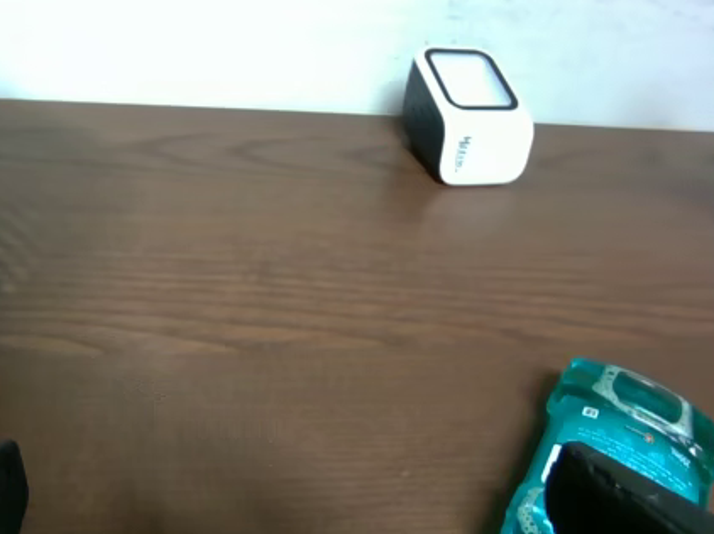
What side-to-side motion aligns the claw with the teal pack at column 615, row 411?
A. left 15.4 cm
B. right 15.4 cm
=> B.
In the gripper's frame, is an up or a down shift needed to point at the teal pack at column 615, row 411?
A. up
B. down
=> B.
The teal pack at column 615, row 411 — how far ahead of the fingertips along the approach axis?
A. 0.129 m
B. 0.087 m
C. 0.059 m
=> A.
